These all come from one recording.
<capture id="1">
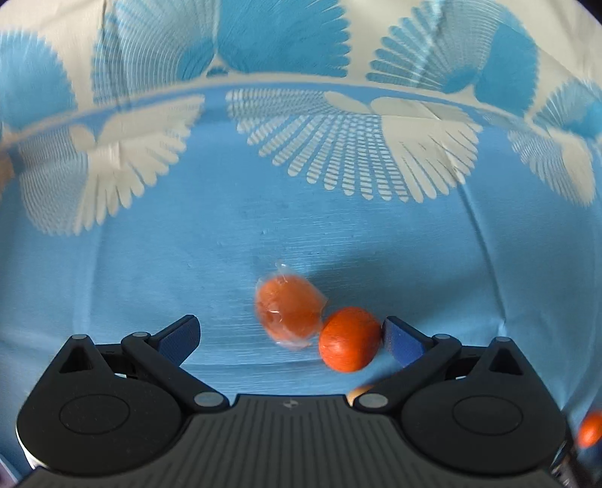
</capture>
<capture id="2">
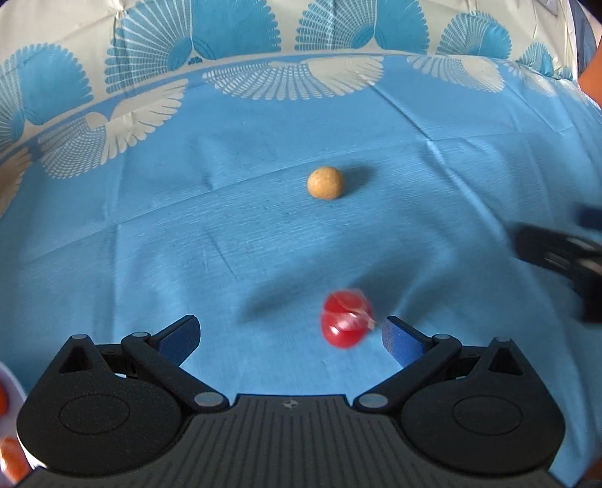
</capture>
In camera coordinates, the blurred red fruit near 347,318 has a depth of 0.141 m.
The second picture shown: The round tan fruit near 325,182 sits 0.203 m from the camera.
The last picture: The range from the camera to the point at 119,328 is 0.166 m.
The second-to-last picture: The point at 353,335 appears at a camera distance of 0.141 m.
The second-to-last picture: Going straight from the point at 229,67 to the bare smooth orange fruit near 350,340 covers 0.267 m.
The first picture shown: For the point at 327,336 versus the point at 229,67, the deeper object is the point at 229,67.
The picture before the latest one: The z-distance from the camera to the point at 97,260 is 0.190 m.
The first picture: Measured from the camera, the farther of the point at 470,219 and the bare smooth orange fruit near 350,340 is the point at 470,219.
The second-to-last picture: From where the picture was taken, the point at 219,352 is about 0.166 m away.
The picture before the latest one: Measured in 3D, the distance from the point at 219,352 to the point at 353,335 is 0.085 m.
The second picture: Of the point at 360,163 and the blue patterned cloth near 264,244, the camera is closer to the blue patterned cloth near 264,244.
